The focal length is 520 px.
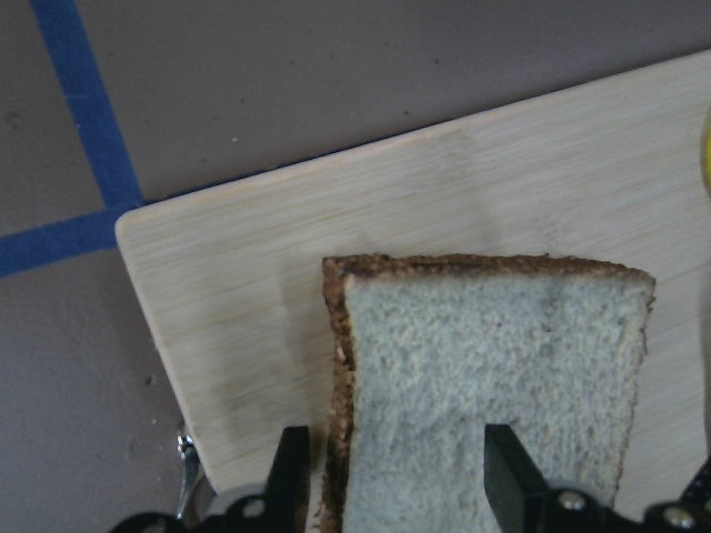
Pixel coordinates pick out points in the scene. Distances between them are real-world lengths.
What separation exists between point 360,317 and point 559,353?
2.66 inches

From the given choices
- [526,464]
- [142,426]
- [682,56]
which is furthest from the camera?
[682,56]

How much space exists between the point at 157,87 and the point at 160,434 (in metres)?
0.099

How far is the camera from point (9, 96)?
0.127 m

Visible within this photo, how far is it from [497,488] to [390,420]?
0.113 feet

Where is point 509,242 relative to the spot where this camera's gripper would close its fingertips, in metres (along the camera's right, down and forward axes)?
(0.037, -0.065, 0.006)

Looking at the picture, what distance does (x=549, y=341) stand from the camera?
0.518 ft

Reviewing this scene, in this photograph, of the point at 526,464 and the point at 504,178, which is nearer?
the point at 526,464

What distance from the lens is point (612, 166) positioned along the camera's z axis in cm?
17.4

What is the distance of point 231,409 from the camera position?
5.81 inches

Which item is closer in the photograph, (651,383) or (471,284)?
(471,284)

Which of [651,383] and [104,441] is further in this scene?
[651,383]

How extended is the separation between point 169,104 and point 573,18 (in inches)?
5.17

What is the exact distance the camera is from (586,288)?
15.8 centimetres

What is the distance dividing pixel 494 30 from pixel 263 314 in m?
0.113

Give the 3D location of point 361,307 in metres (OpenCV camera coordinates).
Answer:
(0.001, 0.011, 0.135)

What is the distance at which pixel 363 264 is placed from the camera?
0.140m

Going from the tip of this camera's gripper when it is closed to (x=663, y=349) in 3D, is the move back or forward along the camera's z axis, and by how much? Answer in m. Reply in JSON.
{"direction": "forward", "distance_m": 0.035}

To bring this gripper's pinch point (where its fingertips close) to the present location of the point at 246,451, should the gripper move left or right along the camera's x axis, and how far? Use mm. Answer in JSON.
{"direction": "left", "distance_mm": 44}

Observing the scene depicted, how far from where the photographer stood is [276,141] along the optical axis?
0.486 feet

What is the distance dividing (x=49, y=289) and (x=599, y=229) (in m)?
0.170

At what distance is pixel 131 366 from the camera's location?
0.147 meters

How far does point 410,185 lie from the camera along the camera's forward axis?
0.153 metres

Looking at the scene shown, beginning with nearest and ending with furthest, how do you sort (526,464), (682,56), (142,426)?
1. (526,464)
2. (142,426)
3. (682,56)

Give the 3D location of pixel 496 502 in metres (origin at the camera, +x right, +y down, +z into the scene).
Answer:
(0.039, 0.066, 0.144)

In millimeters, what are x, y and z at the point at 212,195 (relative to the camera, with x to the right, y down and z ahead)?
(-39, -19, 139)

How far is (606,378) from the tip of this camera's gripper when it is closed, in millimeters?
72
